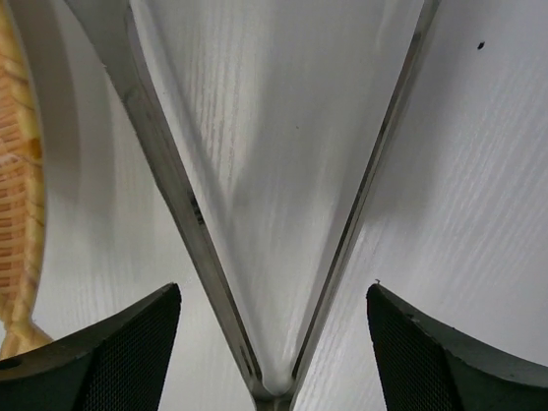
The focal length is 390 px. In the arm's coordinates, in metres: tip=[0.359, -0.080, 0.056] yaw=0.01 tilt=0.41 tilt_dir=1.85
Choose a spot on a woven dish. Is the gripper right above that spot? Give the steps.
Woven dish: at (3, 157)
Spot straight below the gripper: (280, 246)
Error right in the image ≈ -0.123 m
Error up in the image ≈ 0.040 m
Image right, in the arm's axes = (cos(yaw), sin(yaw)) = (cos(0.01), sin(0.01)) = (1.000, 0.010)
Image up, in the arm's axes = (-sin(yaw), cos(yaw)) = (-0.010, 1.000)
Move = error right × image right + error up × image up = -0.123 × (1.000, 0.010) + 0.040 × (-0.010, 1.000) = (-0.123, 0.039) m
Goal = tip + move = (0.359, -0.080) + (-0.123, 0.039) = (0.236, -0.041) m
Length of the move = √((-0.123)² + 0.039²) = 0.129 m
Lined up (within 0.02 m)? 0.129 ≥ 0.02, so no
